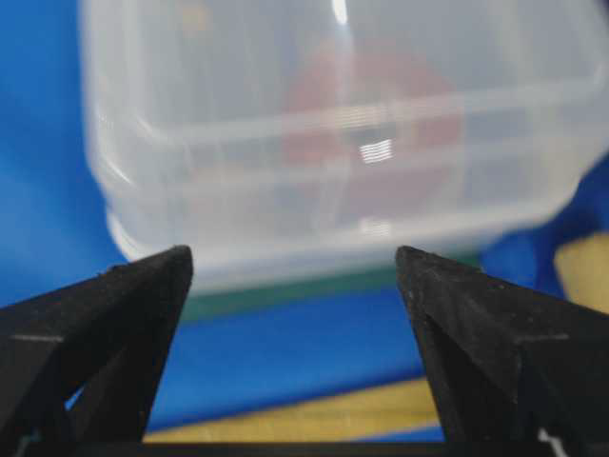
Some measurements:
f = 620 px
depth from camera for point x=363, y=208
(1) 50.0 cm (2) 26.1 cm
(2) 26.1 cm
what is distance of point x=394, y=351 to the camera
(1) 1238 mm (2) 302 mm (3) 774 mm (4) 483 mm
(2) 302 mm
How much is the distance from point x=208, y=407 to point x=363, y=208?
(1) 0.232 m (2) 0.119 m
(2) 0.119 m
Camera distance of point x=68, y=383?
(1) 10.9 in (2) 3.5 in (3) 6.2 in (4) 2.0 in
(2) 3.5 in
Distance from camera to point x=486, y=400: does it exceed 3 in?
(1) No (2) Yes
(2) Yes
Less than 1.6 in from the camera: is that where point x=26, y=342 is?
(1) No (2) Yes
(1) No
